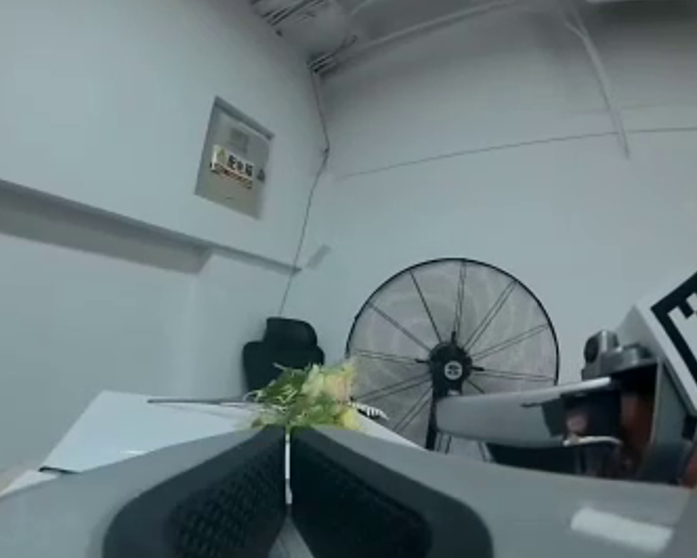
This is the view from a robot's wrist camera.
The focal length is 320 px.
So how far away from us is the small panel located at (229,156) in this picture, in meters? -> 1.531 meters
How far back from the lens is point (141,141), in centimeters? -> 106.6 centimeters
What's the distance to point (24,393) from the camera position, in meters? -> 0.761 meters
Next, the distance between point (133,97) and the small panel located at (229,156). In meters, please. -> 0.587 meters
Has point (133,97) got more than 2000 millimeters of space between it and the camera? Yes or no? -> no
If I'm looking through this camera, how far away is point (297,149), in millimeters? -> 1956 millimeters
